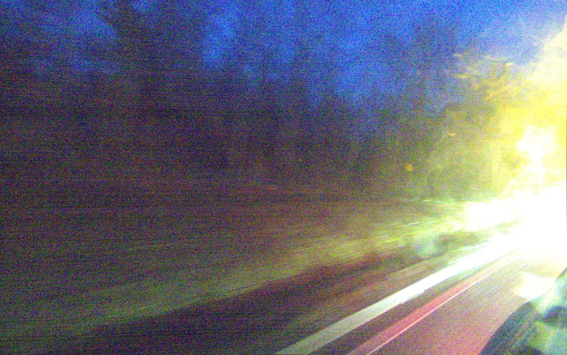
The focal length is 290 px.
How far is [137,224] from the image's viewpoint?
4071mm

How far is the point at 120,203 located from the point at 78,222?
0.72 meters

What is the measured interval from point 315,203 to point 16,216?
5.18 m

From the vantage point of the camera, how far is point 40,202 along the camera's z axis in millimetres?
3904

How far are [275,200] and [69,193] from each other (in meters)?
3.76

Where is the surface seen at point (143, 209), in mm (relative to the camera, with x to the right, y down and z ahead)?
(-2054, 515, 4420)

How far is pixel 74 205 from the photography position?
4.05 metres

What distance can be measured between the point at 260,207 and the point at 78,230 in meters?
2.89

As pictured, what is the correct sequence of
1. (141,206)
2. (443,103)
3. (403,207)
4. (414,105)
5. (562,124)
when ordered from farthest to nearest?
(562,124), (443,103), (414,105), (403,207), (141,206)

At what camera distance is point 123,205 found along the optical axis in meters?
4.43

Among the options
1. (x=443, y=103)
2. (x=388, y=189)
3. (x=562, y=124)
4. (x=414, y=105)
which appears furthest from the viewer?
(x=562, y=124)

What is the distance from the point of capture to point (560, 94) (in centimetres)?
6134

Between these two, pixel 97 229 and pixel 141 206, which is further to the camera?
pixel 141 206

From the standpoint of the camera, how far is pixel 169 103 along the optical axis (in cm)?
630

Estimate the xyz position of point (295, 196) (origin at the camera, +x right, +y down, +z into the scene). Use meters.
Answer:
(0.40, 0.57, 7.69)

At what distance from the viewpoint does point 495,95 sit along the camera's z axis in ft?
55.1

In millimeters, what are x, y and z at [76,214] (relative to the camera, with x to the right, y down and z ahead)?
(-2673, 516, 3863)

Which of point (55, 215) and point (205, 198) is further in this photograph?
point (205, 198)

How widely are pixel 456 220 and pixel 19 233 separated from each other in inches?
387

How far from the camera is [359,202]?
807cm

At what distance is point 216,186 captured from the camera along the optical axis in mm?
7909

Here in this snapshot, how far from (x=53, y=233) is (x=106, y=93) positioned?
2.88m

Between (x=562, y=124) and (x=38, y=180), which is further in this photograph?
(x=562, y=124)
